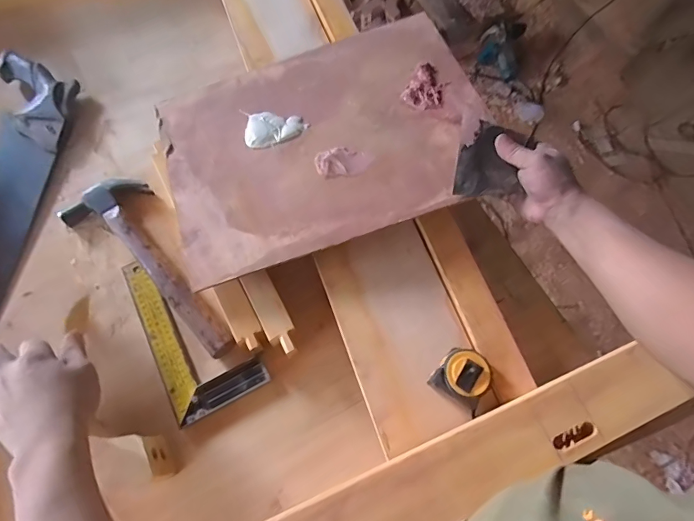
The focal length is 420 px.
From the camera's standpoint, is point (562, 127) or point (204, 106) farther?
point (562, 127)

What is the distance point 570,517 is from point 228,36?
0.85 m

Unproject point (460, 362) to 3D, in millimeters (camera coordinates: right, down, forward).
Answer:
(132, 119, 494)

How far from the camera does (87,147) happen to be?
68.8cm

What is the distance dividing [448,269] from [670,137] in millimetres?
1699

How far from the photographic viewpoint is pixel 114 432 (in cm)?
52.4

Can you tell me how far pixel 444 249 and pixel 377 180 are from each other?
0.13 metres

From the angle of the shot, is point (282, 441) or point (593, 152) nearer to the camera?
point (282, 441)

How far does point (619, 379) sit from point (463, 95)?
1.365ft

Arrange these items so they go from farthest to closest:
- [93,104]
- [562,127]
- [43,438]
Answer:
[562,127] > [93,104] > [43,438]

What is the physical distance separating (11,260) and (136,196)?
7.61 inches

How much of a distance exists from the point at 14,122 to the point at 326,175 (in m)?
0.52

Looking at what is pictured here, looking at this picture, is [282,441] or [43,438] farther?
[282,441]

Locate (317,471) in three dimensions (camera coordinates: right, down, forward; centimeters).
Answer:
(-3.8, 27.0, 54.2)

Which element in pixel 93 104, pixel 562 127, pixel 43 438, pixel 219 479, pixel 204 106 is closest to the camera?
pixel 43 438

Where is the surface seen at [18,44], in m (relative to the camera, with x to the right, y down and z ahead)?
(-0.579, -0.381, 0.747)

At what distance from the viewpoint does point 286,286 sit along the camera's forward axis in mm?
580

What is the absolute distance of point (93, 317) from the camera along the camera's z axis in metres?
0.58

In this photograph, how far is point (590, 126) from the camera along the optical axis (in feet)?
5.65

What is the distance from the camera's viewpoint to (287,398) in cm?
55.8

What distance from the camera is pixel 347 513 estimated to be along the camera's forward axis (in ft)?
1.35

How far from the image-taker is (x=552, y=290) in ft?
4.82

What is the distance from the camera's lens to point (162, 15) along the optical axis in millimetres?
790
